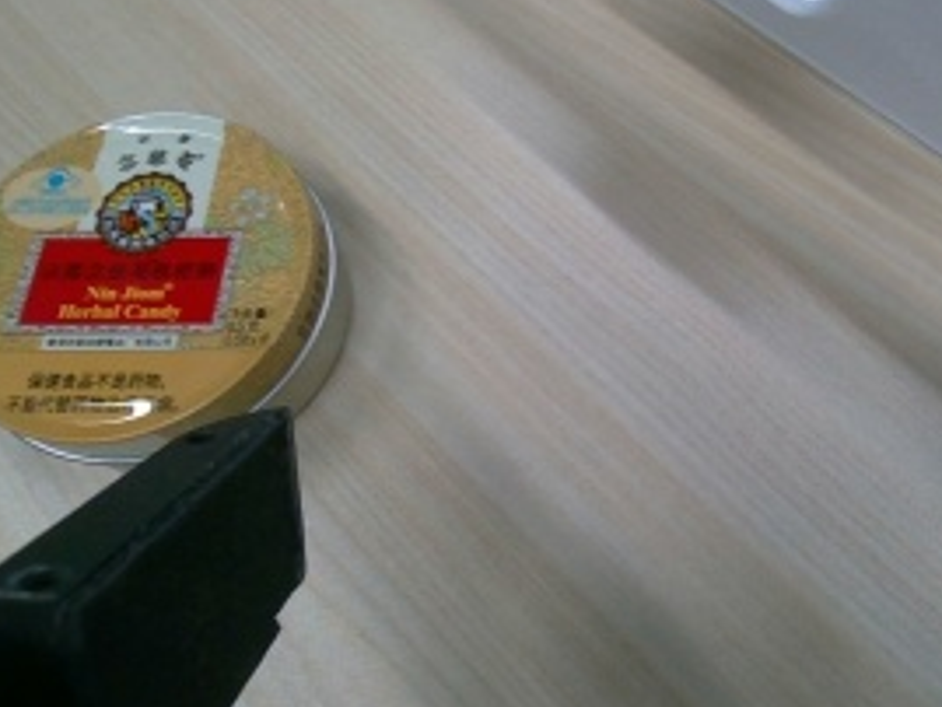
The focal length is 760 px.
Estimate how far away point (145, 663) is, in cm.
6.0
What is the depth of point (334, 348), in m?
0.152
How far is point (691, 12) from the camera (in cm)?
18.7
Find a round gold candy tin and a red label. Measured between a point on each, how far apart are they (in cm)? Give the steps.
Round gold candy tin: at (148, 295), depth ≈ 13.7 cm
Red label: at (96, 288), depth ≈ 13.8 cm
Offset across the image ≈ 1.0 cm
Depth offset = 13.8 - 13.7 = 0.1 cm
Total distance = √(offset across the image² + depth offset²) = √(1.0² + 0.1²) = 1.0 cm
